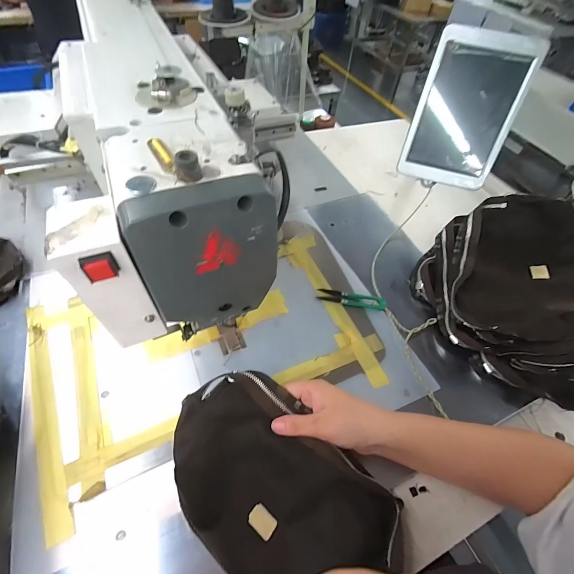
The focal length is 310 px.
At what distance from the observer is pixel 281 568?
28.7cm

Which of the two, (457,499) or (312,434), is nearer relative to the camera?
(312,434)

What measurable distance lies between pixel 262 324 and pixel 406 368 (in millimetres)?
206

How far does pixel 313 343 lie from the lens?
43.6 cm

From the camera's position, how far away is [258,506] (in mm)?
306

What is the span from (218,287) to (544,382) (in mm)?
412

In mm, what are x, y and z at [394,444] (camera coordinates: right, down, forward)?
(105, 153, 299)

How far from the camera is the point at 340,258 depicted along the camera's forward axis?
1.727 feet

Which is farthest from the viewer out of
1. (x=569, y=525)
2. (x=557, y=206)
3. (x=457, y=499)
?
(x=557, y=206)

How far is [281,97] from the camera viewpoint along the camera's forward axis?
0.95 meters

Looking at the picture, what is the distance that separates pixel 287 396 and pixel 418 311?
265 millimetres

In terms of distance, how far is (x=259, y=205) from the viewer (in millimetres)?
230

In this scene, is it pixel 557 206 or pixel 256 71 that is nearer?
pixel 557 206

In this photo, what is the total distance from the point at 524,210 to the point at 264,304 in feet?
1.43

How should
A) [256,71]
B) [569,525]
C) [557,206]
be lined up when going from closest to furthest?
[569,525] < [557,206] < [256,71]

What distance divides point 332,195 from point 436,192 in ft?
0.78

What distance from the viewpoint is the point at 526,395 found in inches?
16.16

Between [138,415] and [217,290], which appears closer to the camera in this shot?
[217,290]

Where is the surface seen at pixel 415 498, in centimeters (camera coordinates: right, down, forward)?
(14.2, 23.5, 34.1)

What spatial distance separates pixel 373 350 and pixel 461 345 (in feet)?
0.40

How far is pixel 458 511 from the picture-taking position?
1.103 ft

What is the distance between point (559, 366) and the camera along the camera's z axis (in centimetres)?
37.6

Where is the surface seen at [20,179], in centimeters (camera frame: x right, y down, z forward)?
(-46.4, -18.6, 53.4)
